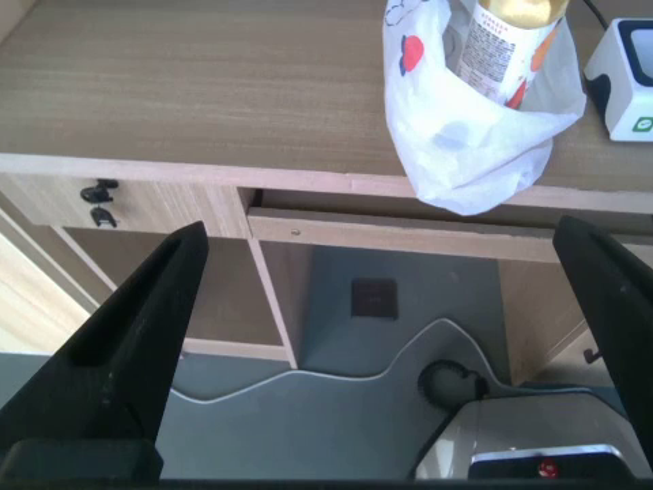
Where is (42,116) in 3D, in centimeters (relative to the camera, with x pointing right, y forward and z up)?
(-29.8, 47.7, 13.5)

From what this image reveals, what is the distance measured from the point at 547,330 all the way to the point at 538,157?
53.2 centimetres

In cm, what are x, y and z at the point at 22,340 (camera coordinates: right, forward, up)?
(-61.8, 91.6, -19.6)

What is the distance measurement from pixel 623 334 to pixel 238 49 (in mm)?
534

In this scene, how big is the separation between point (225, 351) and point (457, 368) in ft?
1.721

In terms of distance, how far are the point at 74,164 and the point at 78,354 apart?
1.392 feet

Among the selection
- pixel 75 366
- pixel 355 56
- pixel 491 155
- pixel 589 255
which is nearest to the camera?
pixel 75 366

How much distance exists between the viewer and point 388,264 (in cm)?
116.0

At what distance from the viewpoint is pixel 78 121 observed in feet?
1.541

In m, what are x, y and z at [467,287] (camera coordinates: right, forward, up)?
(0.355, 1.119, -0.109)

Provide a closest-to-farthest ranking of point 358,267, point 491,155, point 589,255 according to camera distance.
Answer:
point 589,255, point 491,155, point 358,267

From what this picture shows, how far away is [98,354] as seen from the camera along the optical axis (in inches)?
3.53

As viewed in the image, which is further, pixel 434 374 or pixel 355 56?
pixel 434 374

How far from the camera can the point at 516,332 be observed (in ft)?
3.207

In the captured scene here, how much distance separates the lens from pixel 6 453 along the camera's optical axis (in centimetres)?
6.9

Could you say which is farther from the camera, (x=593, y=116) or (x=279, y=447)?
(x=279, y=447)

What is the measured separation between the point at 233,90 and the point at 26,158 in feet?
0.711

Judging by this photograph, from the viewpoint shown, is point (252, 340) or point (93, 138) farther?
point (252, 340)

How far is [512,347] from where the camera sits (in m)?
0.996

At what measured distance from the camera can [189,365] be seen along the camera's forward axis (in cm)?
104.3

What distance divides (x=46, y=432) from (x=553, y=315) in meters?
0.875

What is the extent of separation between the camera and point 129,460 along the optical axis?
0.066 metres

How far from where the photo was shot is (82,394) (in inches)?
3.01
